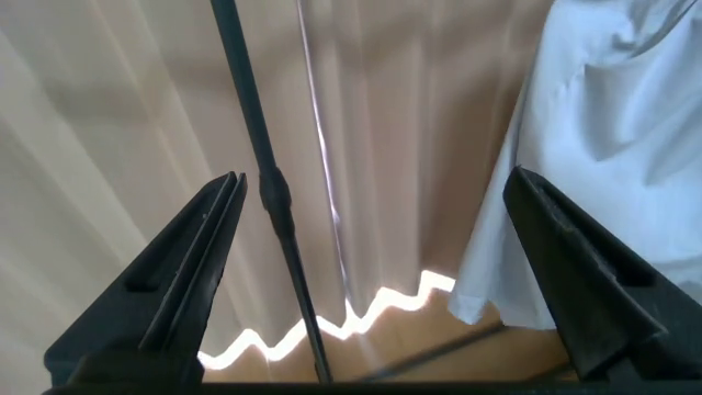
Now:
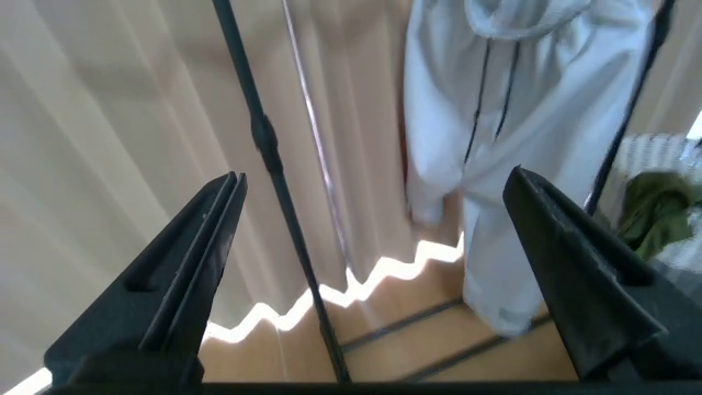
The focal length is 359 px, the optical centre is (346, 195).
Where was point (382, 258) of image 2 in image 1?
[383, 288]
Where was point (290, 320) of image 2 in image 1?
[280, 351]
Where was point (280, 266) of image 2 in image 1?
[274, 296]
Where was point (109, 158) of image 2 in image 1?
[82, 186]
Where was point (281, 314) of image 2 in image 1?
[270, 346]
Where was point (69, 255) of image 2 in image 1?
[33, 287]
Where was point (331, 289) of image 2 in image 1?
[328, 321]
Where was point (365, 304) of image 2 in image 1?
[364, 337]
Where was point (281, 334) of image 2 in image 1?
[270, 364]
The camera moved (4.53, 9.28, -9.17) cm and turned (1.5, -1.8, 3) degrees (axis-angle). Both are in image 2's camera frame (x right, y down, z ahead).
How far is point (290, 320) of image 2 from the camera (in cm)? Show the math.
In image 1: (280, 351)
Lens distortion: small
With the camera's turn undone = (280, 351) rotated by (-1.5, 1.8, -3) degrees = (299, 364)
Parallax in y = 364 - 320 = 44 px
Pixels from centre = 364 - 195 = 169 px
Depth = (focal length * move down - pixels from centre * move ahead) / parallax = (359 * 9.28 - 169 * (-9.17)) / 44 = (3331.52 - (-1549.73)) / 44 = 4881.25 / 44 = 110.9 cm
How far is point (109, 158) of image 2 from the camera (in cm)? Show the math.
In image 1: (82, 186)
Lens distortion: small
With the camera's turn undone = (82, 186) rotated by (-1.5, 1.8, -3) degrees = (99, 209)
Parallax in y = 209 - 158 = 51 px
Pixels from centre = 209 - 195 = 14 px
Depth = (focal length * move down - pixels from centre * move ahead) / parallax = (359 * 9.28 - 14 * (-9.17)) / 51 = (3331.52 - (-128.38)) / 51 = 3459.9 / 51 = 67.8 cm
